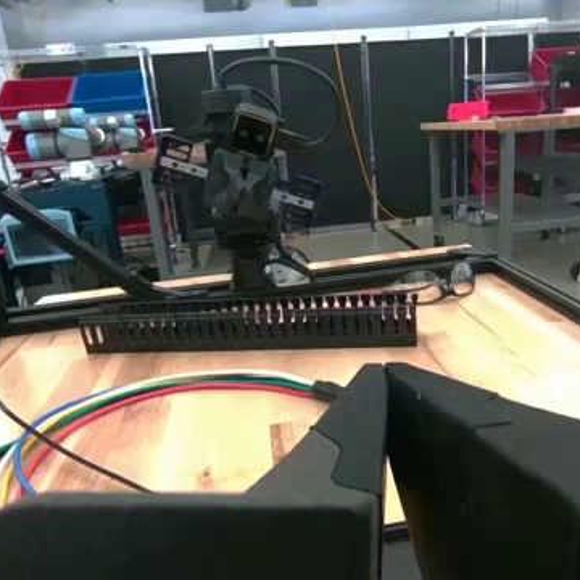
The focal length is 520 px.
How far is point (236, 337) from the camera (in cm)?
61.0
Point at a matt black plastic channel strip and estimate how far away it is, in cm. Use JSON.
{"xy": [342, 321], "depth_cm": 58.9}
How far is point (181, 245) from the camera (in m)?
3.455
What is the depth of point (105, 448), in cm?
43.7
